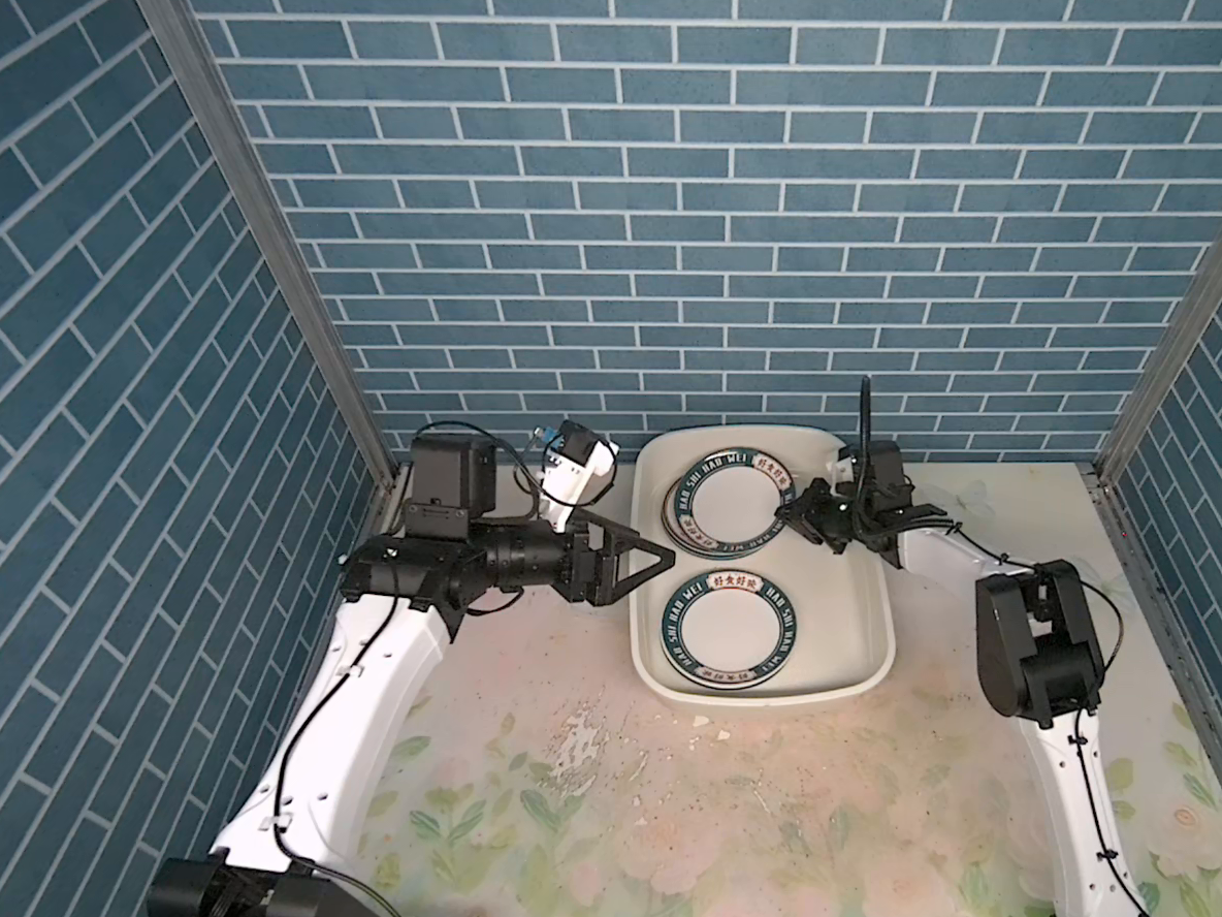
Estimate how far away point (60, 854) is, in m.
0.645
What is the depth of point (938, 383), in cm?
114.9
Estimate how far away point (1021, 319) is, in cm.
106.4
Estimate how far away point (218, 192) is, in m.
0.877
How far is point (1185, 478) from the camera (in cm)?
108.6
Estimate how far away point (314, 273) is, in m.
1.003
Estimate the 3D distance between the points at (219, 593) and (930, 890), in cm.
85.8
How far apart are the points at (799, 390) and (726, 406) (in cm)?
11.5
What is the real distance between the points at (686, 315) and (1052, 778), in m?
0.733
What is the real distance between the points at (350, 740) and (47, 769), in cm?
39.4
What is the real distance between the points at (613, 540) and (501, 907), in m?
0.461
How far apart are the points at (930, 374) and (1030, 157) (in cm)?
32.0
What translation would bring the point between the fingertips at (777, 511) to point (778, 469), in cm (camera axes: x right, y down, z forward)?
0.4, -6.4, 2.6
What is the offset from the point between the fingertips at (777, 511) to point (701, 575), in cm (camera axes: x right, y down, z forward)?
-11.0, 9.1, -4.3
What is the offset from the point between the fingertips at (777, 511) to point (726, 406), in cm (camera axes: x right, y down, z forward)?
-7.5, -16.5, 6.8
